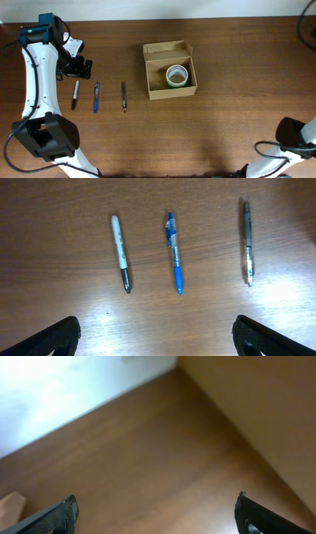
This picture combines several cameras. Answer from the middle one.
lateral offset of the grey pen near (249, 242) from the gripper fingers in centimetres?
Right 14.6 cm.
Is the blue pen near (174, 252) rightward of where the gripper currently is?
Yes.
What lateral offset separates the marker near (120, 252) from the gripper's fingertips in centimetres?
Left 6.1 cm.
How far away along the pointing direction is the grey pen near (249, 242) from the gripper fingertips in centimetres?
17.7 cm.
